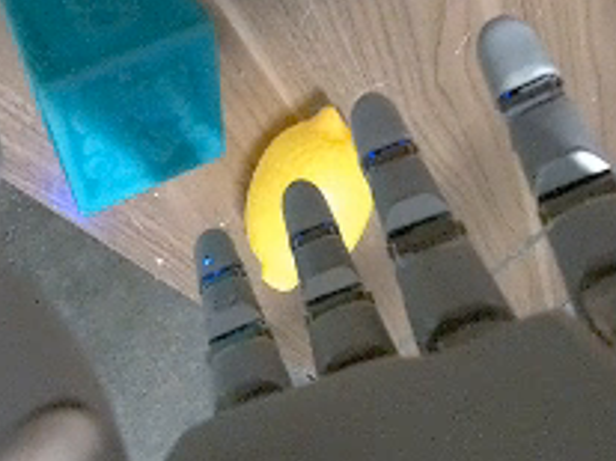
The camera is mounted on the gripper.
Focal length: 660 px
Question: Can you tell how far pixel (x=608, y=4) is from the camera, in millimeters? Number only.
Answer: 415

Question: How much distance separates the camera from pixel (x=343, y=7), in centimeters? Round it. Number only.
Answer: 30

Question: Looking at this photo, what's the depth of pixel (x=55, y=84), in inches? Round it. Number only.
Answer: 7

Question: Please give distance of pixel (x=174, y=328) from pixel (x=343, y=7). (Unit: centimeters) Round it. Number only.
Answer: 88

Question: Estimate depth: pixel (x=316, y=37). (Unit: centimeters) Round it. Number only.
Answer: 30

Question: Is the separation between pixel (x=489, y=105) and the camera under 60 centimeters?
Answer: Yes.

